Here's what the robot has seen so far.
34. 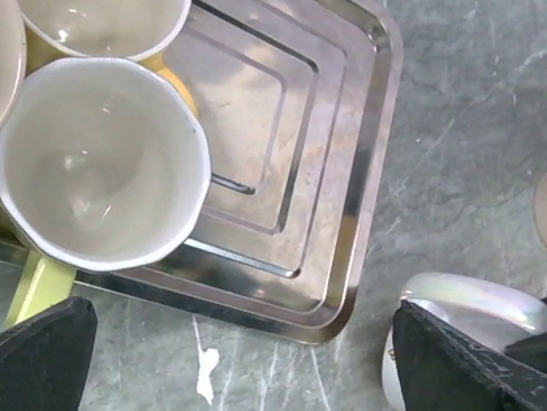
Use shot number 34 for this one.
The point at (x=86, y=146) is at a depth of 12.1 inches.
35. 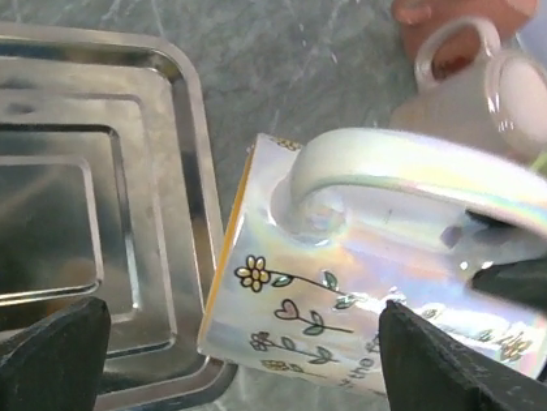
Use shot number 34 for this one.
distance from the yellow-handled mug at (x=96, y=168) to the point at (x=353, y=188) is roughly 7.2 inches
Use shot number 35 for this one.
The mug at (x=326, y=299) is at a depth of 7.0 inches.
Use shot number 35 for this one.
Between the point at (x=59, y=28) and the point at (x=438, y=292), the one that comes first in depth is the point at (x=438, y=292).
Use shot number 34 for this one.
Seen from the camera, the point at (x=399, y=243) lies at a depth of 16.9 inches.
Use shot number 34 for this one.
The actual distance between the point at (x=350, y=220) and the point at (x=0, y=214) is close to 8.9 inches.
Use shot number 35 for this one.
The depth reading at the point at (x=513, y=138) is 16.6 inches.
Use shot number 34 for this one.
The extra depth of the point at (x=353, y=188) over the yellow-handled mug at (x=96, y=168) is 3.7 inches.
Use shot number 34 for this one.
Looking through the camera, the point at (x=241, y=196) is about 14.5 inches away.
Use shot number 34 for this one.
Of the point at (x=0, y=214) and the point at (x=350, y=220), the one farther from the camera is the point at (x=350, y=220).
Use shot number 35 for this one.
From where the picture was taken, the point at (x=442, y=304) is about 7.2 inches away.
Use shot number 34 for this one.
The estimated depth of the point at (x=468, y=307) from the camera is 11.4 inches.
